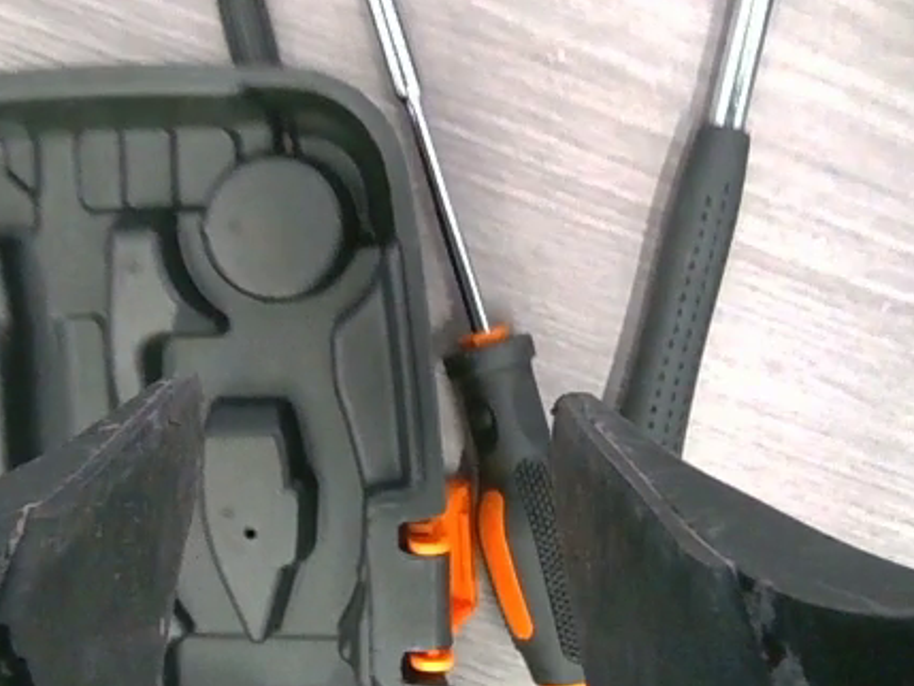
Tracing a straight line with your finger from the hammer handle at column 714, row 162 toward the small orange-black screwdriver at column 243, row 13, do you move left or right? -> left
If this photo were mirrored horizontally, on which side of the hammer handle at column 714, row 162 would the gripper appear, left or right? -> right
